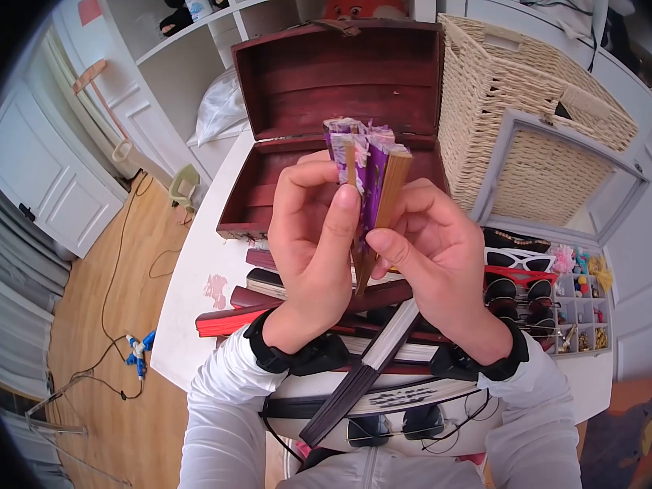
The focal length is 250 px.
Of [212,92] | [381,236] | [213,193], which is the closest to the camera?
[381,236]

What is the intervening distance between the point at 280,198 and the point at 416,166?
0.40 m

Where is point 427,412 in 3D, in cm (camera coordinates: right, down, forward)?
(13.0, 22.2, 25.4)

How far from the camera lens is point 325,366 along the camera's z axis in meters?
0.24

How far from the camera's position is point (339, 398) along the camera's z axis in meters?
0.26

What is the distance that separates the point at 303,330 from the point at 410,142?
39.2 cm

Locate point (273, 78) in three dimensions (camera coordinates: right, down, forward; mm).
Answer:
(-120, -355, 442)

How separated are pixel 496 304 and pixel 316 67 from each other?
0.51m

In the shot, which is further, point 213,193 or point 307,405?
point 213,193

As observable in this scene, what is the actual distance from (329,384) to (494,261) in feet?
0.99

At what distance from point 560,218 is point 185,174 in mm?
1671

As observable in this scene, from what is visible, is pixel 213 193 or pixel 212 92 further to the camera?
pixel 212 92

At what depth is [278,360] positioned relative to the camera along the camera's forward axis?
0.20 meters

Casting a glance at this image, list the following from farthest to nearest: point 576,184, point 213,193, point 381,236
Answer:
point 213,193 → point 576,184 → point 381,236

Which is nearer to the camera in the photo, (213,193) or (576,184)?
(576,184)

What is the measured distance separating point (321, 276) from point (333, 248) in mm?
18

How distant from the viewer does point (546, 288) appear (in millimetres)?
262

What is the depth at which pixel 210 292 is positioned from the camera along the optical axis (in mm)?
409

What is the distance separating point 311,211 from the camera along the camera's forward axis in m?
0.17

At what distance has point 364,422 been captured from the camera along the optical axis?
26.3cm

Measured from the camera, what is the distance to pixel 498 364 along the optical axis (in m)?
0.17

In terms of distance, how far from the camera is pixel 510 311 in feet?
0.86

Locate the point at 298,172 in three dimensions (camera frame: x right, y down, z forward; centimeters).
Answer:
(-1.6, -4.1, 13.9)
